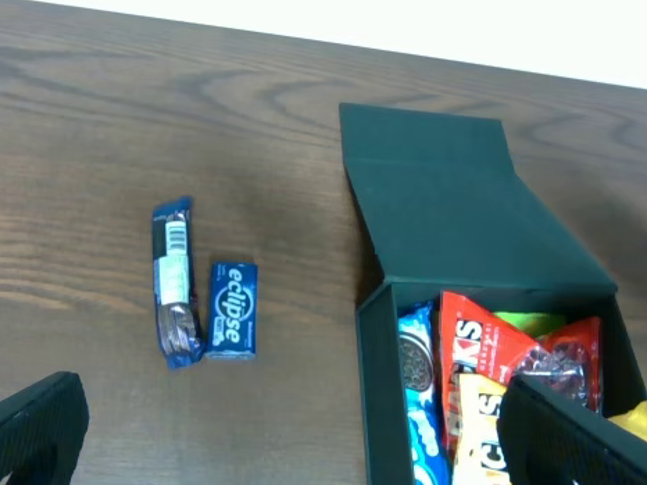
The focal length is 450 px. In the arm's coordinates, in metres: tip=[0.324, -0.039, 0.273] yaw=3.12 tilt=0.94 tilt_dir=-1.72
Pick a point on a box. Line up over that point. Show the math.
Box: at (467, 236)
Spot straight below the gripper: (222, 446)
Error right in the image ≈ 0.195 m
Error up in the image ≈ 0.167 m
Image right, in the arm's axes = (cos(yaw), sin(yaw)) = (cos(3.12), sin(3.12)) = (-1.000, 0.022)
Image up, in the arm's axes = (-sin(yaw), cos(yaw)) = (-0.022, -1.000)
Move = error right × image right + error up × image up = 0.195 × (-1.000, 0.022) + 0.167 × (-0.022, -1.000) = (-0.199, -0.163) m
Target = tip + move = (0.324, -0.039) + (-0.199, -0.163) = (0.125, -0.202) m
Length of the move = √((-0.199)² + (-0.163)²) = 0.257 m
Lined up already (within 0.02 m)? 0.257 ≥ 0.02, so no
